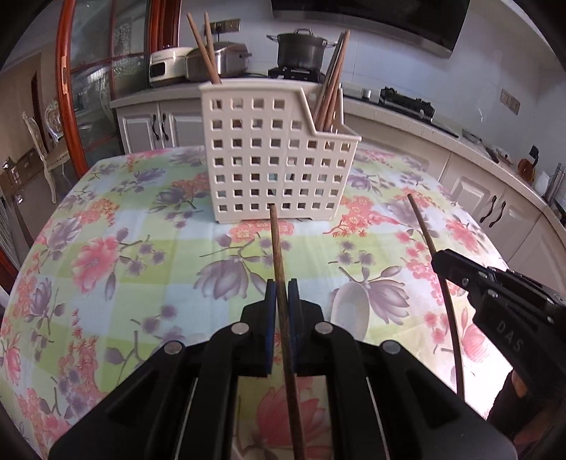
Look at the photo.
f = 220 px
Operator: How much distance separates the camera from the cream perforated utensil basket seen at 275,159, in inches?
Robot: 7.6 inches.
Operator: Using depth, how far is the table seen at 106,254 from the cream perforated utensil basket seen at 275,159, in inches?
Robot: 8.4 inches.
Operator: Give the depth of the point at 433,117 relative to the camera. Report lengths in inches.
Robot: 30.4 inches.
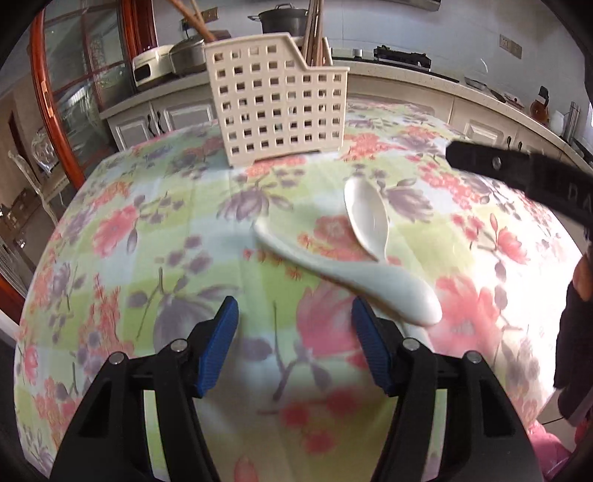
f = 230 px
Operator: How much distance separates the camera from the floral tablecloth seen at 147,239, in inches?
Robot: 7.3 inches.
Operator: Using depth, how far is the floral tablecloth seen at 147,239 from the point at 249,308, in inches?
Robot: 5.0 inches.
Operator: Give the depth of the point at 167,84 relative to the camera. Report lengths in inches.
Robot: 24.1 inches.
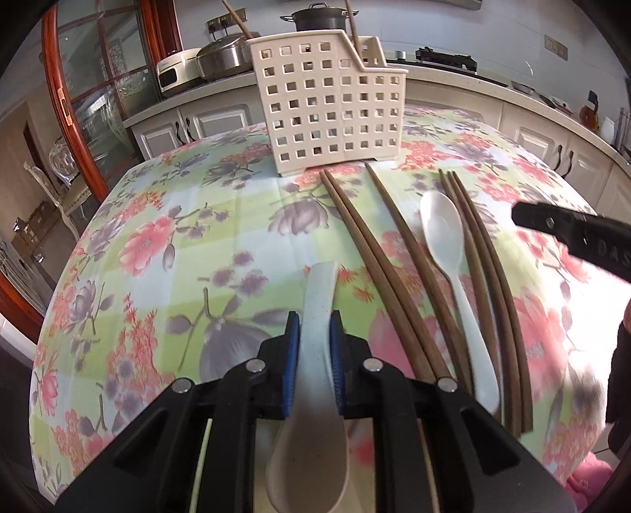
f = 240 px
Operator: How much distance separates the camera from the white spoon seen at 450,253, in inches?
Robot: 5.9 inches.
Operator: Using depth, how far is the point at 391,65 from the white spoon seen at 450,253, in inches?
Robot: 23.7 inches.
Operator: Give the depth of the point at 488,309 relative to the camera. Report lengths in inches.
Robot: 4.8 inches.
